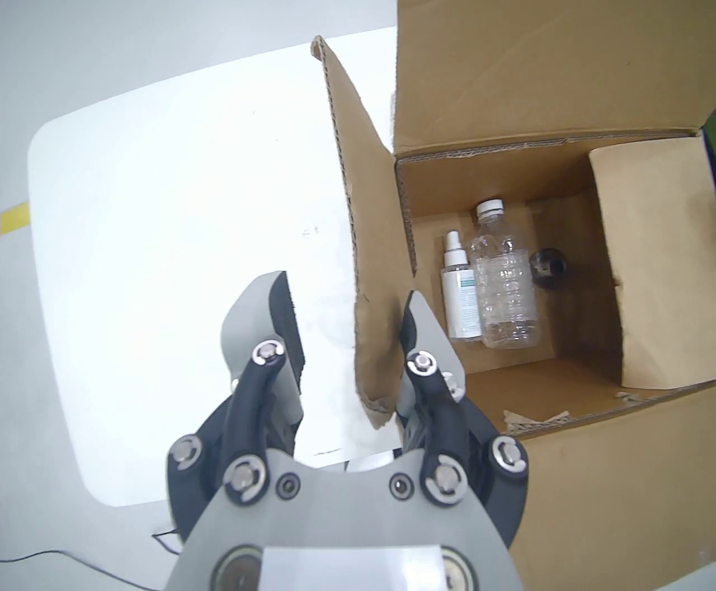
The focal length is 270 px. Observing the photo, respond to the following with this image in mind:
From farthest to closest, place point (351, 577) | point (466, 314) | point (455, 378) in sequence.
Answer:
1. point (466, 314)
2. point (455, 378)
3. point (351, 577)

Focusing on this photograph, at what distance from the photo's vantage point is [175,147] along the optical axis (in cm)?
33.0

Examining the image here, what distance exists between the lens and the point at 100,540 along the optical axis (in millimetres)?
326

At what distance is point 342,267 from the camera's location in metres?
0.336

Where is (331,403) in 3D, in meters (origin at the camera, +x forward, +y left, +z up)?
(0.336, 0.021, -0.133)

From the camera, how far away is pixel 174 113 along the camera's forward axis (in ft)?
1.087

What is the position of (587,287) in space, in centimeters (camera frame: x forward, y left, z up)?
(31.2, -29.0, 1.3)

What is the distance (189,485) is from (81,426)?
429 mm

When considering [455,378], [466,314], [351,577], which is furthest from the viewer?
[466,314]

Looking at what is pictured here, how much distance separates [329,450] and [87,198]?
0.453 meters

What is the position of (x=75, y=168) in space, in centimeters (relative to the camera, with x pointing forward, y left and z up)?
(32.7, 36.3, 17.3)

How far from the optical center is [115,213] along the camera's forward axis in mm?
328

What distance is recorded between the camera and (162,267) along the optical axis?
0.330 metres

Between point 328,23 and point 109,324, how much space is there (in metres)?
0.493

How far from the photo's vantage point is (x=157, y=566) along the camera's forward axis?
328 millimetres

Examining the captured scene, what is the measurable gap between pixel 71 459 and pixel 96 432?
0.197 ft

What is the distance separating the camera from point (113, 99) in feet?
1.085

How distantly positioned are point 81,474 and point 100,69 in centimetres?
56.1

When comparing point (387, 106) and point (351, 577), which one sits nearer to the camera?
point (351, 577)

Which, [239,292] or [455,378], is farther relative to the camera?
[239,292]

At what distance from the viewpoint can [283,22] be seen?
338 mm

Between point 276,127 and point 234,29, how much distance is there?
159 mm

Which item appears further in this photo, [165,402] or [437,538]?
[165,402]
